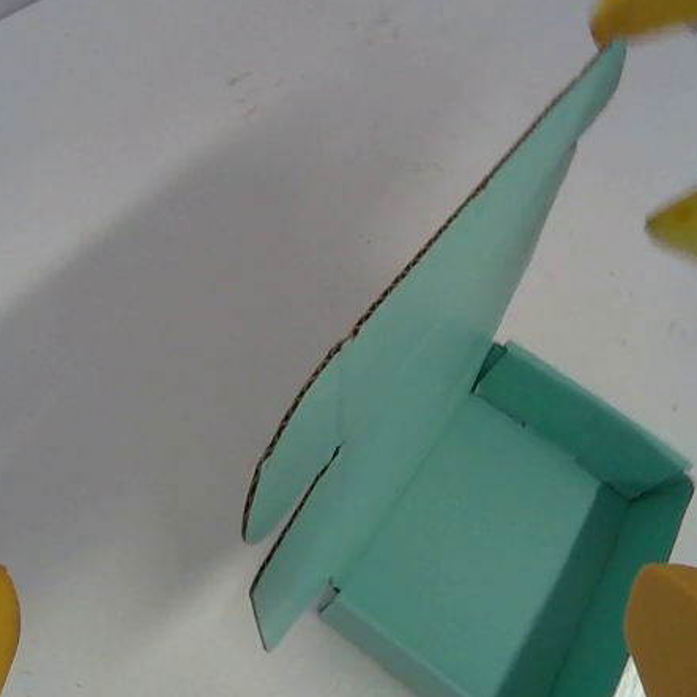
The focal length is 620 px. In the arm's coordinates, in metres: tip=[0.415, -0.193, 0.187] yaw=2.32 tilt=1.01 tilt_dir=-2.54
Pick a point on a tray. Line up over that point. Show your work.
Tray: at (508, 544)
Spot straight below the gripper: (222, 683)
Offset right in the image: about 0.129 m
Offset up in the image: about 0.061 m
Image right, in the arm's axes = (cos(yaw), sin(yaw)) = (cos(2.32), sin(2.32)) = (-0.681, 0.732)
Image up, in the arm's axes = (-sin(yaw), cos(yaw)) = (-0.732, -0.681)
Move = offset right * image right + offset up * image up = 0.129 * (-0.681, 0.732) + 0.061 * (-0.732, -0.681) = (-0.133, 0.053) m
Goal = tip + move = (0.415, -0.193) + (-0.133, 0.053) = (0.282, -0.140) m
Distance to move = sqrt((-0.133)^2 + 0.053^2) = 0.143 m
Already lined up (within 0.02 m)? 0.143 >= 0.02, so no
